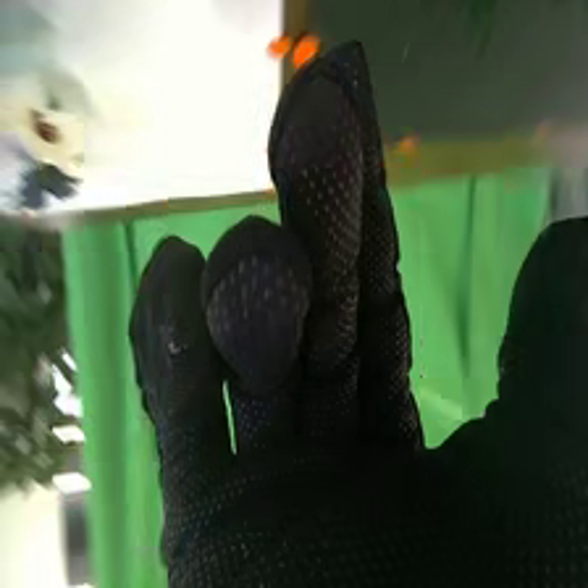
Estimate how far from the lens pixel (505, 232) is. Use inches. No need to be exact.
50 inches.
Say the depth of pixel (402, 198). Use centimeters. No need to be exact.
Around 121 centimeters.
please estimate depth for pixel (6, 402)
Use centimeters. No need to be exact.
Its depth is about 226 centimeters.
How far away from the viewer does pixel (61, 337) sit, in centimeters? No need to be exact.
Roughly 243 centimeters.
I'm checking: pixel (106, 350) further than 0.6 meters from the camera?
Yes
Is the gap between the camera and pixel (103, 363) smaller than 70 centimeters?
No
